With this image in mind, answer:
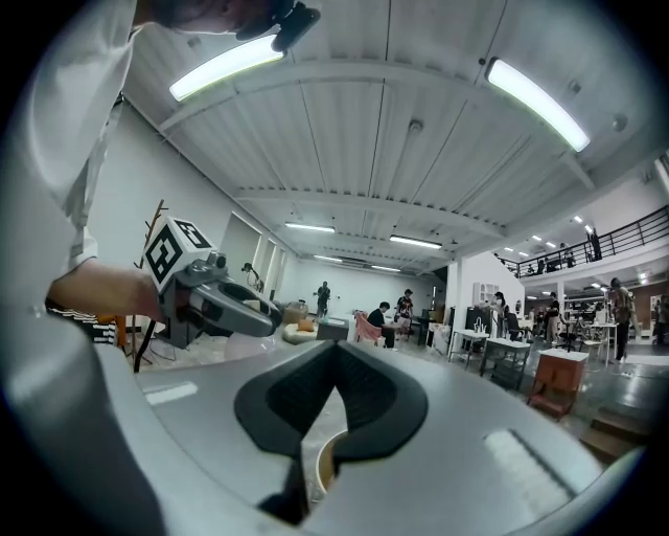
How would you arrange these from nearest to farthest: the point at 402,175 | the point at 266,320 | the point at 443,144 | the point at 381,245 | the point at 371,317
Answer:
the point at 266,320
the point at 443,144
the point at 402,175
the point at 371,317
the point at 381,245

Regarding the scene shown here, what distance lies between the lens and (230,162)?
2023mm

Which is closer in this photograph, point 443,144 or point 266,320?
point 266,320

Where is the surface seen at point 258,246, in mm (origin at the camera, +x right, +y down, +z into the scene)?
(-2305, -510, 4343)

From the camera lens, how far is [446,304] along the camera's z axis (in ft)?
13.786

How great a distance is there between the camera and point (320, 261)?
5142 millimetres

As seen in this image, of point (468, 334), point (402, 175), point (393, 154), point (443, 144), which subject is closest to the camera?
point (443, 144)

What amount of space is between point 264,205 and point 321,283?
2.812m

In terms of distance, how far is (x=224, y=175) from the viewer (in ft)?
7.686

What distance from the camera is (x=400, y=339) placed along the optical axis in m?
4.641

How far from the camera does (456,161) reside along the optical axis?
138.2cm

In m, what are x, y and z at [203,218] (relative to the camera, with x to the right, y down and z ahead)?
(-2.480, -0.845, 2.351)

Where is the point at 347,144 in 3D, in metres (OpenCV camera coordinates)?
(0.119, -1.378, 1.579)

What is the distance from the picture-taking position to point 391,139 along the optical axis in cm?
139.0

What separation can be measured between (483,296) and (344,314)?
14.399ft

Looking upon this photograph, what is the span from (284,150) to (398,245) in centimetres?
353.8

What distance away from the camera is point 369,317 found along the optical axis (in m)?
3.759

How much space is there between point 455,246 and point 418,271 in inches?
59.67

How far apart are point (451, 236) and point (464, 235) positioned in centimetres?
30.9

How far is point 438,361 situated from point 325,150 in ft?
15.012

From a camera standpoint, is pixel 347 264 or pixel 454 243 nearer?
pixel 454 243

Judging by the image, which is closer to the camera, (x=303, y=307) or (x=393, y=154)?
(x=393, y=154)

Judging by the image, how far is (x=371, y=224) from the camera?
11.390 ft
